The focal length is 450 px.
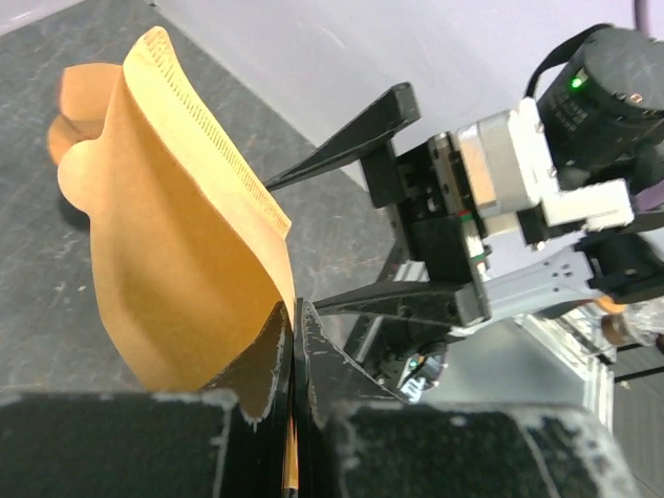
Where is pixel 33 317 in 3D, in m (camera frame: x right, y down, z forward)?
(-0.354, 0.081, 0.507)

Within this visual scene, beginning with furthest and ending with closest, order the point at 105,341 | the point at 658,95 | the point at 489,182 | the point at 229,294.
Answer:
1. the point at 105,341
2. the point at 658,95
3. the point at 489,182
4. the point at 229,294

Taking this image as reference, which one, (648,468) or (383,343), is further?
(648,468)

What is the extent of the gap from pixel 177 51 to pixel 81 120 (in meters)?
0.469

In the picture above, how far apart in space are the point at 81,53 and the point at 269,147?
340 millimetres

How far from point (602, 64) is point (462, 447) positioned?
0.256m

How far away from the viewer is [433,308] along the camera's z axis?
26.5cm

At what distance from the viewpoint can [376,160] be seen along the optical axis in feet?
0.981

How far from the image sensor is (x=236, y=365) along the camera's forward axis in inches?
3.49

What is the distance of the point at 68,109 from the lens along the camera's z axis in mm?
406

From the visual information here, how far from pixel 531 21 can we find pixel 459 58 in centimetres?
10.9

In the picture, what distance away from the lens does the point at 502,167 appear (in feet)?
0.637

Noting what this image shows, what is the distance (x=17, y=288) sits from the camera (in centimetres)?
51.0

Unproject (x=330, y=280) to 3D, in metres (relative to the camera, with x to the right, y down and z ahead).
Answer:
(-0.004, 0.053, 0.773)

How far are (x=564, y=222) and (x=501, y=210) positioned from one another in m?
0.026

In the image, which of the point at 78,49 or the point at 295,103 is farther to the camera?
the point at 295,103

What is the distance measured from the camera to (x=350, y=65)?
81.5 centimetres

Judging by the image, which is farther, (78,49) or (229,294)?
(78,49)

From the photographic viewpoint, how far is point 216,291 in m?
0.147

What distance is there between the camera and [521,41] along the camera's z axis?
69.1 cm

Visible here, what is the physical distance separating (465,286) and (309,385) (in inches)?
7.41

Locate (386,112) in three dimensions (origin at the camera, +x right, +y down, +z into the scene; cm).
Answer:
(2.9, -7.4, 24.9)

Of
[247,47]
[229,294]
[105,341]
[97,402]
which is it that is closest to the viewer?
[97,402]
